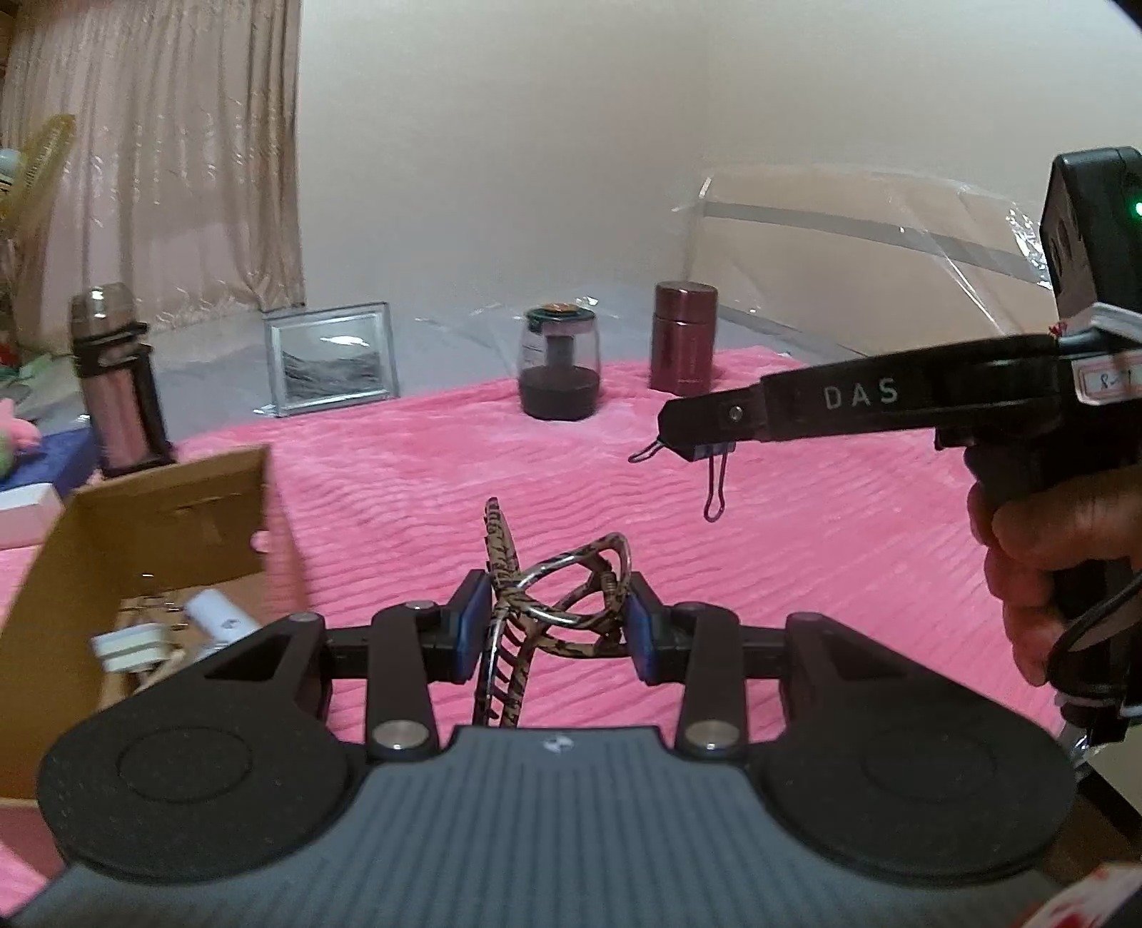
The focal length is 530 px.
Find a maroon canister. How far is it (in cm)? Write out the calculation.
Location: (684, 304)
Edges: (652, 336), (714, 341)
Span in the image = √((714 − 652)² + (341 − 336)²) = 62 px
True span ≈ 10.6 cm
Depth = focal length × true span / span in the image = 530 × 10.6 / 62 = 90.6 cm
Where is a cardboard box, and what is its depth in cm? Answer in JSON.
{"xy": [180, 523], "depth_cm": 38.8}
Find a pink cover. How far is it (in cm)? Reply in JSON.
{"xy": [854, 530], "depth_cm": 51.3}
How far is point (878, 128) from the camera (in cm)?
100.6
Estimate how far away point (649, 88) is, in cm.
139.0
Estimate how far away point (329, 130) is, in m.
1.092
